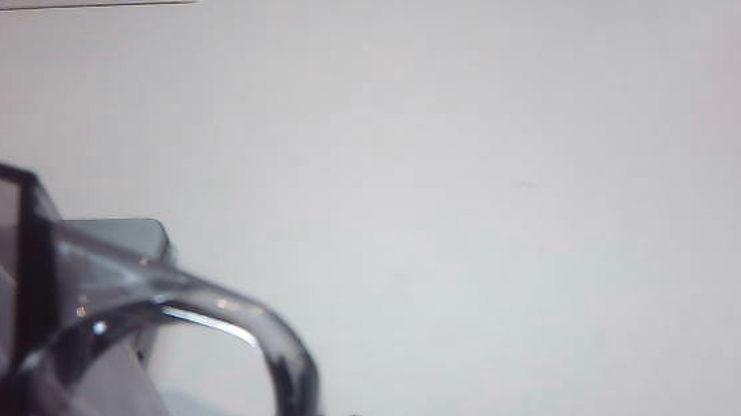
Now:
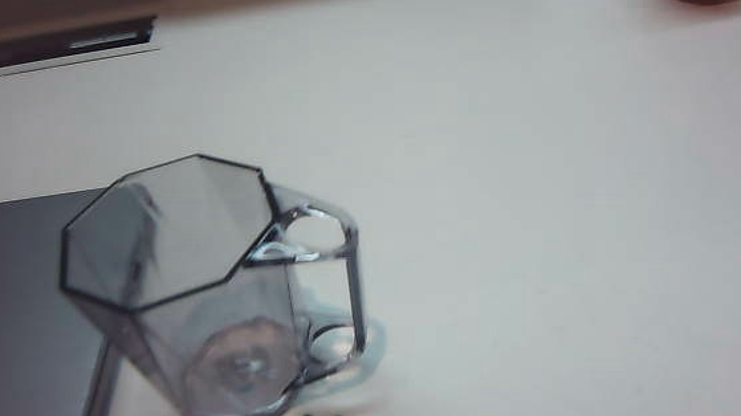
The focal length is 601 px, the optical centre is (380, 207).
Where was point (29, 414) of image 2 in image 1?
out of view
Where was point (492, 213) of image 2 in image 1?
[661, 338]
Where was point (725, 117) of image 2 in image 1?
out of view
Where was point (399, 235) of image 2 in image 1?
[527, 353]
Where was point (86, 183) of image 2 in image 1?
[86, 192]
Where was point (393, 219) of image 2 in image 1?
[516, 323]
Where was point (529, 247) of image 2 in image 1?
[722, 407]
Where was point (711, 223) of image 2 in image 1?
out of view
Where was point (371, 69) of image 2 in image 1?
[474, 74]
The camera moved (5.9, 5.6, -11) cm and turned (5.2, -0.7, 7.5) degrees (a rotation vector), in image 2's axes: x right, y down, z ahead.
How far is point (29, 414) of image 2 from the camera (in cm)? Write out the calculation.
In image 1: out of view, so can't triangulate
Depth ≈ 26.6 cm
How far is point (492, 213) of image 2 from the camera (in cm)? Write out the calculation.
In image 1: (661, 338)
Lens distortion: small
Corrected for the turn = (661, 338) rotated by (-5.2, 0.7, -7.5) degrees = (695, 357)
Disparity in x = 695 - 492 = 203 px
Pixels from centre = 695 - 380 = 315 px
Depth = (focal length · move right - pixels from centre · move ahead) / disparity = (601 · 5.9 - 315 · (-11)) / 203 = (3545.9 - (-3465)) / 203 = 7010.9 / 203 = 34.5 cm
